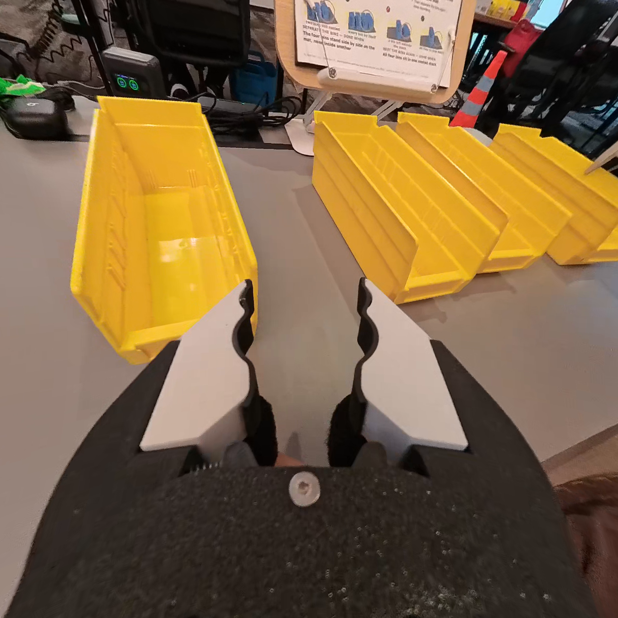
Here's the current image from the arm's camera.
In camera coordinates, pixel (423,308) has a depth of 0.320 metres.
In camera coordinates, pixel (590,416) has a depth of 0.270 metres.
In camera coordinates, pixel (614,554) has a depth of 0.211 metres.
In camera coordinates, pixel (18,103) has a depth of 0.375 metres.
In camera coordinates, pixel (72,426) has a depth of 0.192 metres.
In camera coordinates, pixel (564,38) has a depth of 1.940 metres.
